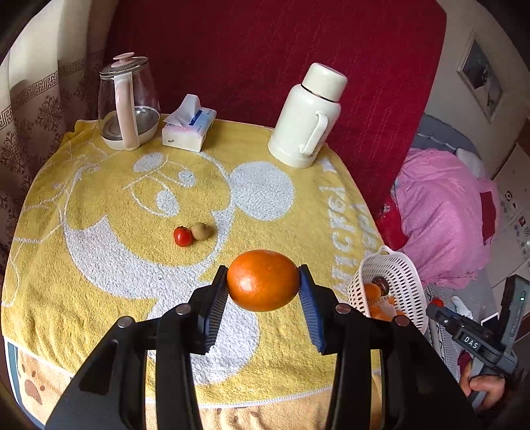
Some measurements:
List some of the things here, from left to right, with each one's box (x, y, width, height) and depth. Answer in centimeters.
1. yellow towel: [2, 120, 380, 288]; 25.0 cm
2. glass electric kettle: [98, 52, 62, 98]; 25.4 cm
3. tissue pack: [162, 94, 54, 58]; 37.6 cm
4. red cherry tomato: [174, 226, 19, 21]; 27.5 cm
5. white thermos jug: [268, 63, 79, 105]; 36.2 cm
6. white plastic basket: [348, 245, 80, 89]; 32.2 cm
7. brown kiwi fruit: [372, 276, 18, 20]; 31.3 cm

